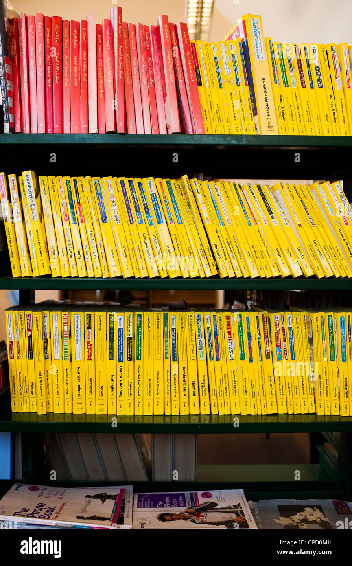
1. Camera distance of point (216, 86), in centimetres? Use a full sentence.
Relative to the camera, point (216, 86) sits at a depth of 104.8cm.
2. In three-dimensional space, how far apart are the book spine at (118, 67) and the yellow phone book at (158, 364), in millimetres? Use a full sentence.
The book spine at (118, 67) and the yellow phone book at (158, 364) sit about 670mm from each other.
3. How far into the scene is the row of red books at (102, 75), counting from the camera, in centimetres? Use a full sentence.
The camera is separated from the row of red books at (102, 75) by 101.4cm.
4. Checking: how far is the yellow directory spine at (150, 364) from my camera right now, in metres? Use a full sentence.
Along the camera's viewing axis, the yellow directory spine at (150, 364) is 1.055m out.
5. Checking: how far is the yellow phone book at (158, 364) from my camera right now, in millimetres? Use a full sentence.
From the viewpoint of this photo, the yellow phone book at (158, 364) is 1055mm away.
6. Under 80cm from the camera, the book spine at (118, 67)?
No
